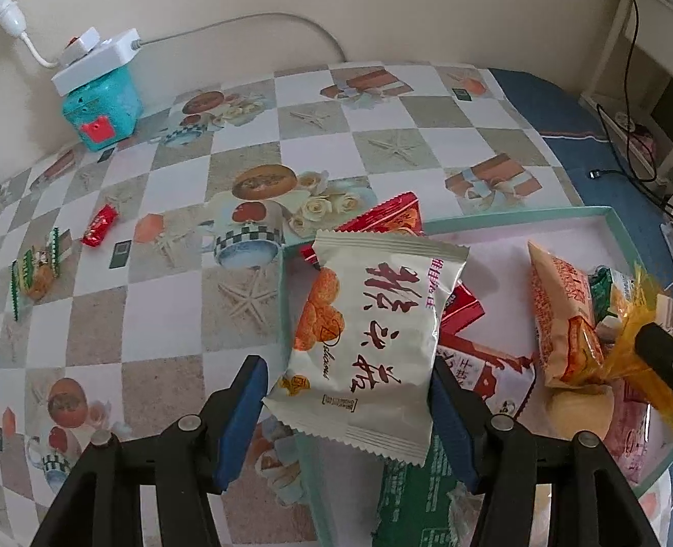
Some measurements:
which one closer to camera, the small red candy at pixel [100, 226] or the orange packet at pixel [564, 319]?
(A) the orange packet (B) the small red candy
Answer:
(A)
Give the depth of the green packet at pixel [415, 508] relative to the camera.
(A) 0.117 meters (B) 0.207 meters
Answer:
(A)
how far is the teal-edged tray at pixel [523, 216] from the orange packet at pixel [564, 319] in real life
(A) 0.085 meters (B) 0.140 meters (C) 0.232 meters (D) 0.384 meters
Answer:
(A)
